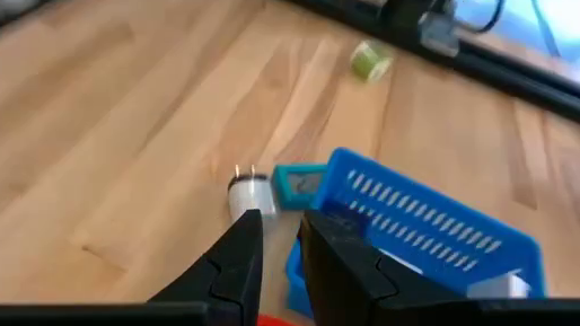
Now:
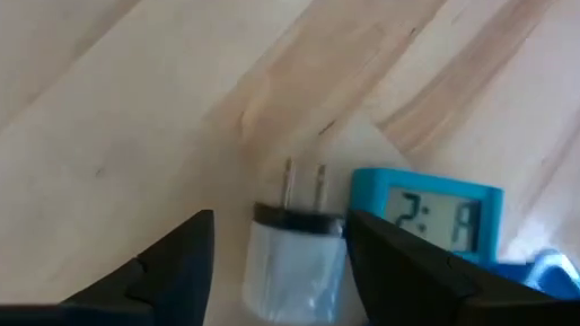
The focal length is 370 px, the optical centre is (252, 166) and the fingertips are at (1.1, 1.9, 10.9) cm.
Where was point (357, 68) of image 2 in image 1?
[258, 136]
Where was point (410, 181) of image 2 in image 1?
[296, 169]
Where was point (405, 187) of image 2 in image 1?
[295, 172]
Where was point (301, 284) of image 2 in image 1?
[251, 201]
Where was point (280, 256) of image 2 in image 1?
[238, 192]
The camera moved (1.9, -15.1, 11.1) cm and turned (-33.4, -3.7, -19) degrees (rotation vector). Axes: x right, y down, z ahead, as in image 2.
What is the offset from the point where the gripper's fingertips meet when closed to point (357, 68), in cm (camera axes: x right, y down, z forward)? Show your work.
In image 1: (258, 136)
Lens distortion: small
Corrected for the turn = (258, 136) rotated by (33.4, 3.7, 19) degrees = (342, -109)
Shift in y = -109 - 68 = -177 px
Pixels from centre = -109 - 166 = -275 px
Depth = (focal length * move down - pixels from centre * move ahead) / shift = (370 * (-15.1) - (-275) * 11.1) / (-177) = (-5587 - (-3052.5)) / (-177) = -2534.5 / (-177) = 14.3 cm
Right of the camera = (x - centre x) * depth / focal length = (357 - 252) * 14.3 / 370 = 4.1 cm
Down from the camera = (y - centre y) * depth / focal length = (68 - 166) * 14.3 / 370 = -3.8 cm
From the fingertips = (right, down, depth) - fingertips = (4.1, -3.8, 14.3) - (1.1, 1.9, 10.9) = (3.0, -5.7, 3.4) cm
Between the fingers? no
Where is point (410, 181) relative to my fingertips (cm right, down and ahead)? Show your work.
In image 1: (296, 169)
Lens distortion: small
Corrected for the turn = (296, 169) rotated by (33.4, 3.7, 19) degrees = (367, -47)
Shift in y = -47 - 181 = -228 px
Pixels from centre = -47 - 166 = -213 px
Depth = (focal length * move down - pixels from centre * move ahead) / shift = (370 * (-15.1) - (-213) * 11.1) / (-228) = (-5587 - (-2364.3)) / (-228) = -3222.7 / (-228) = 14.1 cm
Right of the camera = (x - centre x) * depth / focal length = (410 - 252) * 14.1 / 370 = 6.0 cm
Down from the camera = (y - centre y) * depth / focal length = (181 - 166) * 14.1 / 370 = 0.6 cm
From the fingertips = (right, down, depth) - fingertips = (6.0, 0.6, 14.1) - (1.1, 1.9, 10.9) = (4.9, -1.3, 3.2) cm
Between the fingers? no
